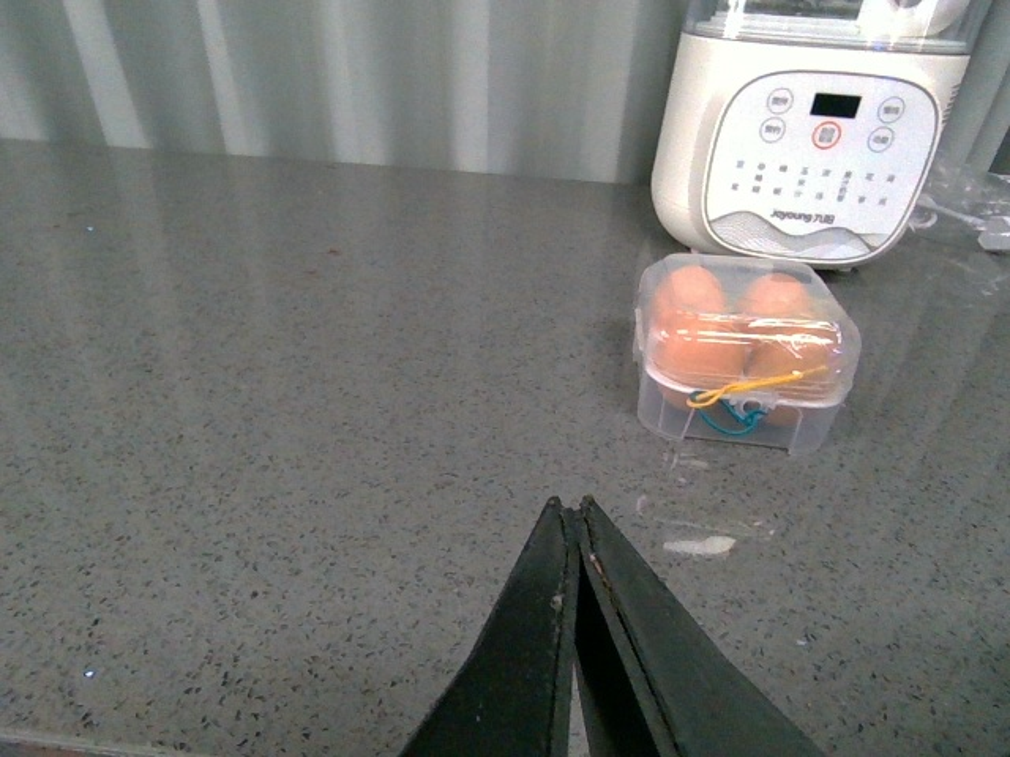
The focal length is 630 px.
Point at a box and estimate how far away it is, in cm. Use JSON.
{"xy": [748, 350], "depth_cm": 29.6}
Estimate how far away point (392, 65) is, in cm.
70.4
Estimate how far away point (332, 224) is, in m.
0.572
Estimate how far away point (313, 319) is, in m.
0.414
